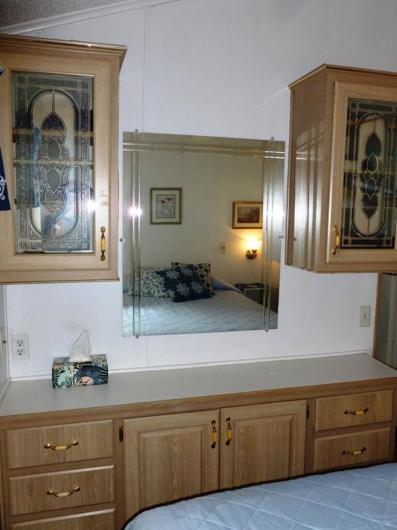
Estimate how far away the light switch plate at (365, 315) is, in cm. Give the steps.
Endpoints: (365, 305), (365, 327)
Actual span ≈ 11.5 cm
Apparent span = 327 - 305 = 22 px
Focal length ≈ 430 px
Distance = focal length * actual span / apparent span = 430 * 11.5 / 22 = 224.8 cm
